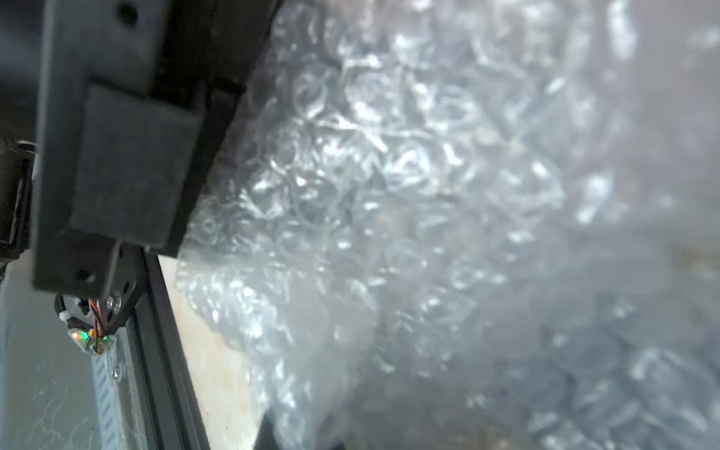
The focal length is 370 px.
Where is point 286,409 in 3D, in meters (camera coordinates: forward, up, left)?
(0.083, -0.038, 0.017)

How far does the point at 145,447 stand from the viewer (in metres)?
0.249

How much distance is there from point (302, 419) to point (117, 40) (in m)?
0.074

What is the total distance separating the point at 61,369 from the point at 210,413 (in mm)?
287

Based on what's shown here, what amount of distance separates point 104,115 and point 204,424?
21.5cm

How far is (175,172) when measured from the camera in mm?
63

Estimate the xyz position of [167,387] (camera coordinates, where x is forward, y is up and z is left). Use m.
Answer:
(0.244, -0.104, 0.133)

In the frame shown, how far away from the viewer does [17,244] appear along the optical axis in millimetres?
235

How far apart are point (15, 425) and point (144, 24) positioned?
65.3cm

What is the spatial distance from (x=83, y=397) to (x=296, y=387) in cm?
35.8

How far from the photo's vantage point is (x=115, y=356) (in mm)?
294

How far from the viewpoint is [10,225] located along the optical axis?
23.1 centimetres

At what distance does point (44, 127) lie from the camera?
0.172ft

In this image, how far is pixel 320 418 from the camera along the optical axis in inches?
3.24

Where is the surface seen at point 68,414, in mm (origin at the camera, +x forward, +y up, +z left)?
(340, -177, 291)

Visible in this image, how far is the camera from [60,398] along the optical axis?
1.180 ft

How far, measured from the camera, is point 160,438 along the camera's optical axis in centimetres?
24.2
